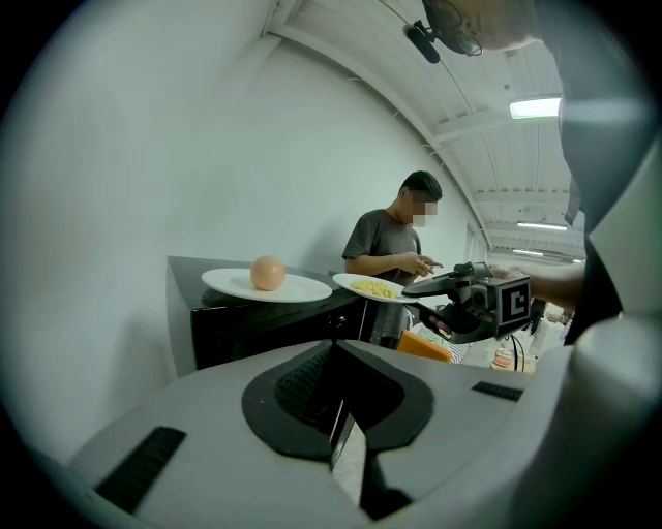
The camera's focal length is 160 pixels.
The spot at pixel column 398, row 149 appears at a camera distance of 1287 millimeters.
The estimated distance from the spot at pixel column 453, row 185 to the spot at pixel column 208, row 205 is 3119 millimeters.
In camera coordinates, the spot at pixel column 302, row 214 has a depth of 917 millimeters.
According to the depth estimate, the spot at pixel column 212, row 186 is 632 millimeters from the camera.
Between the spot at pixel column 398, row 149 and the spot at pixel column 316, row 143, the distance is 938 millimeters.
